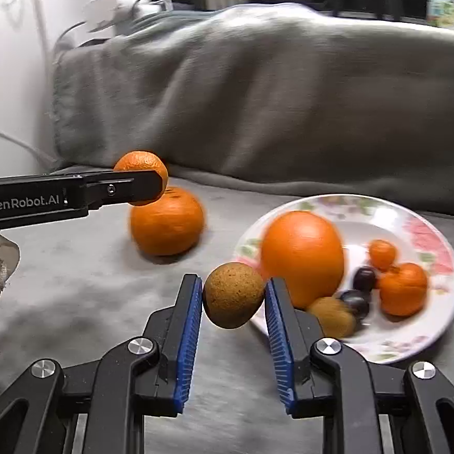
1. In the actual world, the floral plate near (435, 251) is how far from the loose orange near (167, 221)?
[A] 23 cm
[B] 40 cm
A
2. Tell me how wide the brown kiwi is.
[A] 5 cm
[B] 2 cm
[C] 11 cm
B
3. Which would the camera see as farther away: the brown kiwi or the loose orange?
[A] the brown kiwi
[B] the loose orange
B
